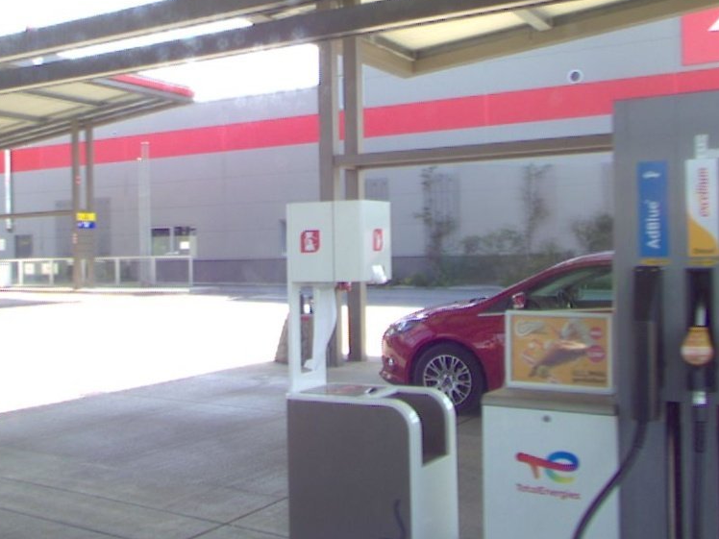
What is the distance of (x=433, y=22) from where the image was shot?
4.61 meters

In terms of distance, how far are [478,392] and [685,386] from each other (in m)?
5.02

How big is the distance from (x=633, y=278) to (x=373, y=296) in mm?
1136

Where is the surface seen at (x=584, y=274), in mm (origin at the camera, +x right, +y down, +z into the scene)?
(834, 16, 3783)

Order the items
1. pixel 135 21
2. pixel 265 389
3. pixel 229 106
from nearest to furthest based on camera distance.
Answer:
pixel 135 21 → pixel 265 389 → pixel 229 106

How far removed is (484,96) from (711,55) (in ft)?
21.7

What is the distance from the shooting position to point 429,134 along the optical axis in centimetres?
3275

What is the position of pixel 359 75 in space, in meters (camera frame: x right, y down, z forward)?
(-0.03, -2.46, 12.53)

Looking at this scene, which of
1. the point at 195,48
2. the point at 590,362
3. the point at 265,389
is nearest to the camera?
the point at 590,362

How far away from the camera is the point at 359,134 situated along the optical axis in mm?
12511

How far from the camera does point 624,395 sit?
386 cm

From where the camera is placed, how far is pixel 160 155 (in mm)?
37861

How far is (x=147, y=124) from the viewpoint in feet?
125

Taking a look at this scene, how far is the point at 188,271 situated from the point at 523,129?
46.1 feet

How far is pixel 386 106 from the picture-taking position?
33435 mm

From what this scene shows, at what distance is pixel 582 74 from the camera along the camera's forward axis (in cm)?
3051

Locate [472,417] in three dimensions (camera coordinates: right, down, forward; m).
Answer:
(0.96, 1.26, 8.71)

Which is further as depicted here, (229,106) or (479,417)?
(229,106)

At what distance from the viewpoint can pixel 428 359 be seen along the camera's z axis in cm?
878

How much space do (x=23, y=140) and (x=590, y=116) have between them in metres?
19.5

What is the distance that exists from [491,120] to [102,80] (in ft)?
88.9

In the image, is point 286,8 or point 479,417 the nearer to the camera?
point 286,8
